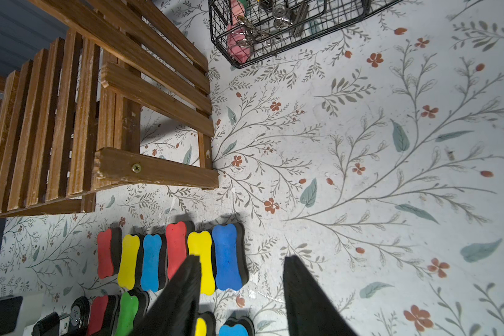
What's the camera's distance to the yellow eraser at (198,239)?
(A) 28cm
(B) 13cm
(A) 28cm
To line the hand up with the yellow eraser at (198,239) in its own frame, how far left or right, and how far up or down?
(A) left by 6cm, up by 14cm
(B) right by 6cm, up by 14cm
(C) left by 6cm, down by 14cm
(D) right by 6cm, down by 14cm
(C) left by 6cm, down by 14cm
